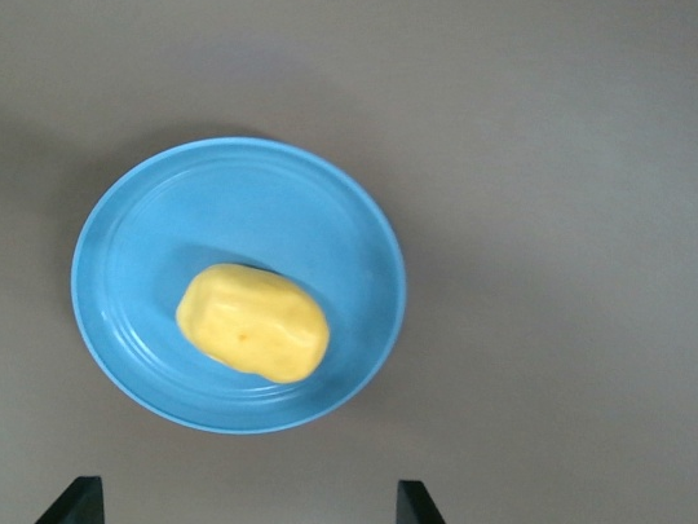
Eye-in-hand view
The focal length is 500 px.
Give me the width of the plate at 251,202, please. 194 millimeters
